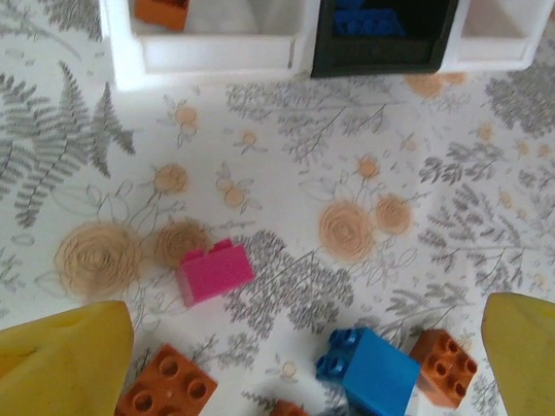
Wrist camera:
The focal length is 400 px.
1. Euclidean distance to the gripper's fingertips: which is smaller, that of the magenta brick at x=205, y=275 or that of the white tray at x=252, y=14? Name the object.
magenta brick
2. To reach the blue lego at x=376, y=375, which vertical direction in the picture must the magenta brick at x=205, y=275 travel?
down
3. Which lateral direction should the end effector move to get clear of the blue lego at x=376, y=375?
left
